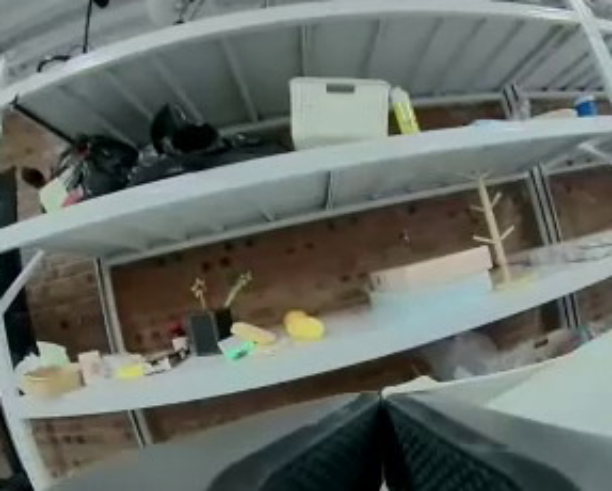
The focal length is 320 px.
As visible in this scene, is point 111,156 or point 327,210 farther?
point 327,210

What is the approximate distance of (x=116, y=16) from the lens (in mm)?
1345

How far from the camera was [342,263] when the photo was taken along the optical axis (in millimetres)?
1306

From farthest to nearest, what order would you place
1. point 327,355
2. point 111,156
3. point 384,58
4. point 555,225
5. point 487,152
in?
point 555,225, point 384,58, point 111,156, point 487,152, point 327,355

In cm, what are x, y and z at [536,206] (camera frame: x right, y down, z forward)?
(105.2, -18.4, 123.2)

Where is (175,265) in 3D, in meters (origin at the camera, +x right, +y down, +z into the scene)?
(-0.537, 0.083, 1.326)

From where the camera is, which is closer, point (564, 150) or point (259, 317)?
point (564, 150)

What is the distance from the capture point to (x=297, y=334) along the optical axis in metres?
0.793

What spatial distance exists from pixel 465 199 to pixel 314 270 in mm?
748

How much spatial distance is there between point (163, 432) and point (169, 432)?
1.16 inches

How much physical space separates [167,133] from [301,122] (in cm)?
30.6

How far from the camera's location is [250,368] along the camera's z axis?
634mm

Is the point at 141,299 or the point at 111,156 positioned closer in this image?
the point at 111,156

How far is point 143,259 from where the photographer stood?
133.0 cm

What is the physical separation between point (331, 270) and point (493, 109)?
112.1 centimetres

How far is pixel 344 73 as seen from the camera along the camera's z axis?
1059 mm

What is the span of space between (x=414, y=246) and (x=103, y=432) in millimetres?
1611

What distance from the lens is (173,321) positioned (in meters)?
1.314

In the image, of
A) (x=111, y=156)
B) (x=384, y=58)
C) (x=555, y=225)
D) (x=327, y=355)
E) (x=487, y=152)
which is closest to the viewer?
(x=327, y=355)

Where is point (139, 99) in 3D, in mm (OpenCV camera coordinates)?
(-562, -470, 989)

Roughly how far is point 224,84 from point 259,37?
0.243 metres

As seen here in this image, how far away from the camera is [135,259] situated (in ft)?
4.328

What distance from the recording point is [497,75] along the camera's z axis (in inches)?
45.05
